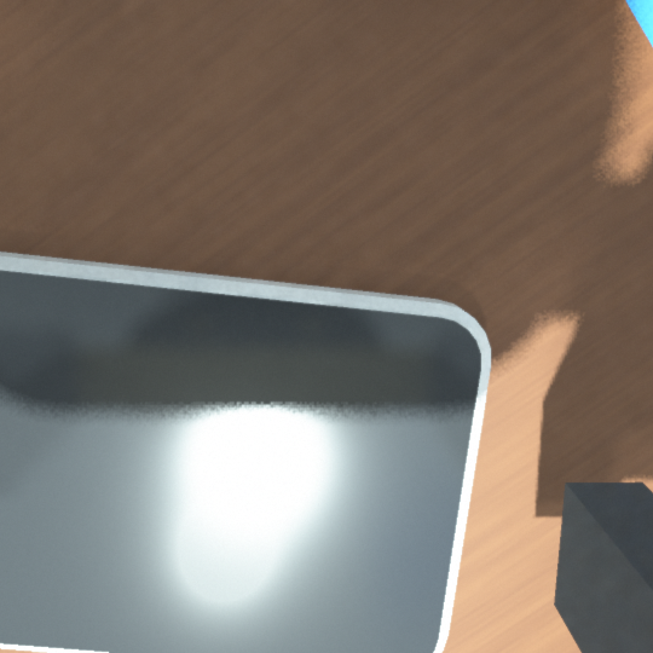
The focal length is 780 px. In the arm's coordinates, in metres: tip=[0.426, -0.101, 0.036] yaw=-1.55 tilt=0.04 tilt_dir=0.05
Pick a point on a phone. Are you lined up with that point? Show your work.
Phone: at (169, 458)
Where the gripper would land: (227, 516)
Offset right in the picture ≈ -0.010 m
Offset up in the picture ≈ 0.010 m
Picture right, in the arm's axes = (cos(yaw), sin(yaw)) = (cos(-1.55), sin(-1.55)) = (0.021, -1.000)
Picture up, in the arm's axes = (-sin(yaw), cos(yaw)) = (1.000, 0.021)
Move = offset right * picture right + offset up * picture up = -0.010 * (0.021, -1.000) + 0.010 * (1.000, 0.021) = (0.010, 0.010) m
Goal = tip + move = (0.426, -0.101) + (0.010, 0.010) = (0.436, -0.091) m
Length of the move = sqrt(0.010^2 + 0.010^2) = 0.014 m
Lined up (within 0.02 m)? 0.014 < 0.02, so yes
